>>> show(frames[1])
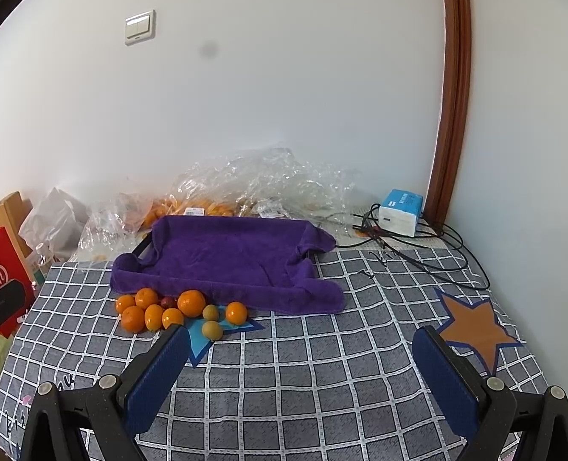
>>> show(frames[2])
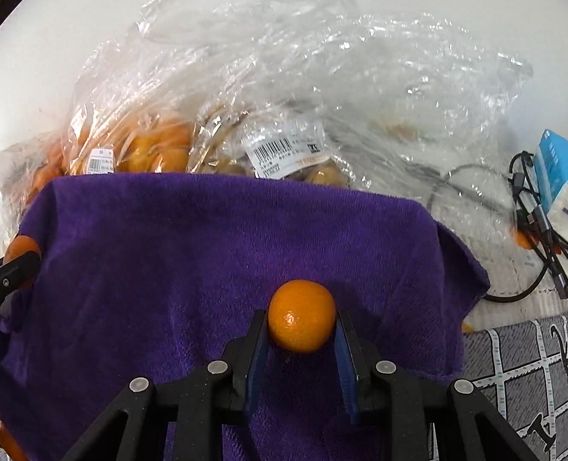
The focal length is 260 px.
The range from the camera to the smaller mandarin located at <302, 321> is 9.7 centimetres.
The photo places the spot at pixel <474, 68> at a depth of 11.6 centimetres.
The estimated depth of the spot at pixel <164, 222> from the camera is 16.6 centimetres.
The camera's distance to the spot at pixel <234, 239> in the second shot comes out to 15.5 centimetres.
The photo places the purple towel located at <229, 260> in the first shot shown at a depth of 46.5 centimetres.
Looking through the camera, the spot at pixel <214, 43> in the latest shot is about 18.1 centimetres away.
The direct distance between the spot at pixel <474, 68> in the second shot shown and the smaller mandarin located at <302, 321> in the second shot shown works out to 19.1 centimetres.
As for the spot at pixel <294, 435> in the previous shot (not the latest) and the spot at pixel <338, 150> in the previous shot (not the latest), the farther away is the spot at pixel <338, 150> in the previous shot (not the latest).
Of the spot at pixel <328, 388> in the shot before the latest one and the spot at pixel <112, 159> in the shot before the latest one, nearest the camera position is the spot at pixel <328, 388> in the shot before the latest one.
